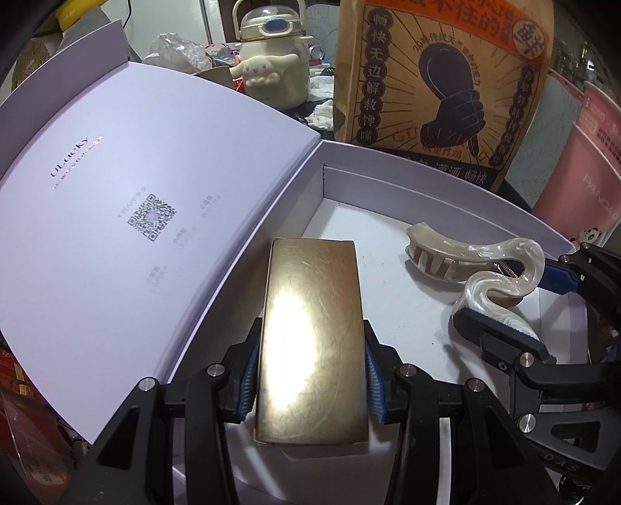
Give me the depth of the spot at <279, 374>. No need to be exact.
8 centimeters

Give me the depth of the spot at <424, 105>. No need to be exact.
12 centimeters

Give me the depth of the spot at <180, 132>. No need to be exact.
11 centimeters

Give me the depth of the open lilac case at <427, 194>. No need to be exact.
15 centimeters

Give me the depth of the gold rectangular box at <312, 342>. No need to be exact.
9 centimeters

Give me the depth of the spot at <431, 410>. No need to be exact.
5 centimeters

